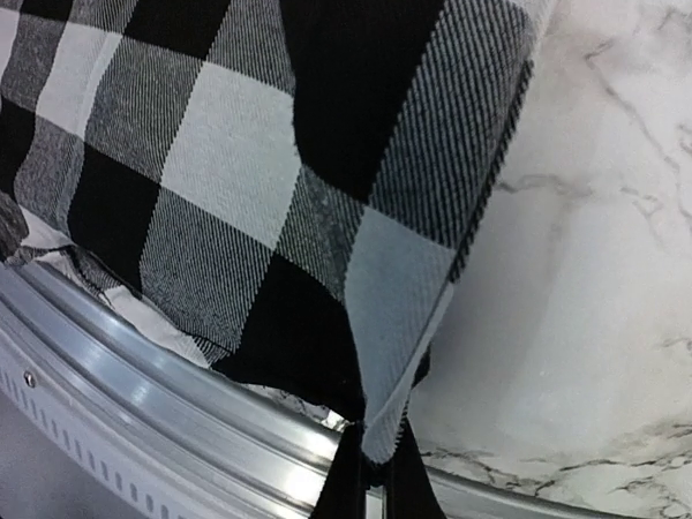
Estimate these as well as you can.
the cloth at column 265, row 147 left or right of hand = left
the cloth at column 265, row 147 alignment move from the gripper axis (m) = 0.02 to the left; 0.07 up
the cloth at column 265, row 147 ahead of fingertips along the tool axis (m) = 0.03
